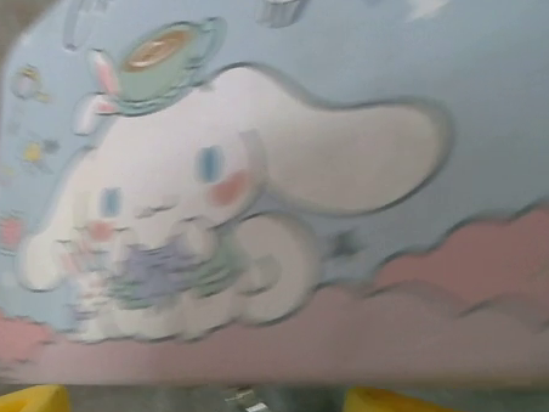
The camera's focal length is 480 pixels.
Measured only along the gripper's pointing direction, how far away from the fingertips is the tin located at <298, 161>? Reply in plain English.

Looking down the gripper's axis, the fingertips are behind the tin located at <298, 161> by 1.8 cm.

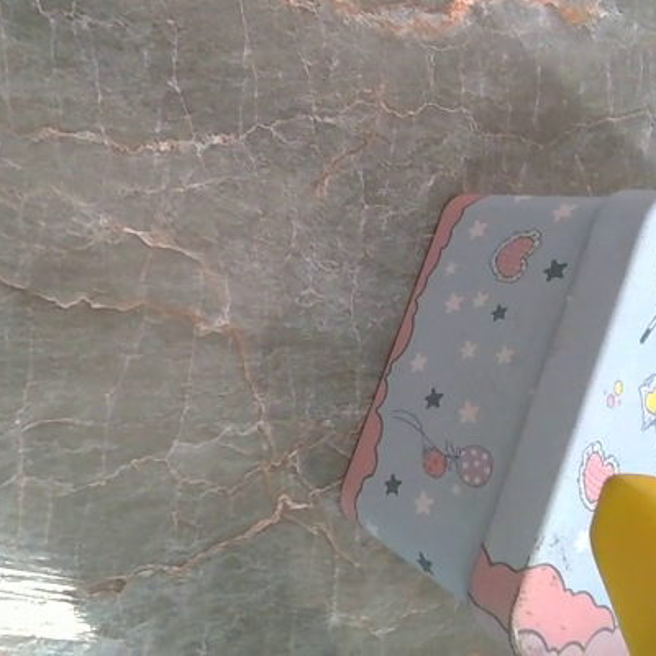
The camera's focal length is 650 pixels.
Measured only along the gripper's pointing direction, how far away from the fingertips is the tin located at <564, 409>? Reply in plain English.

Looking down the gripper's axis, the fingertips are behind the tin located at <564, 409> by 6.3 cm.

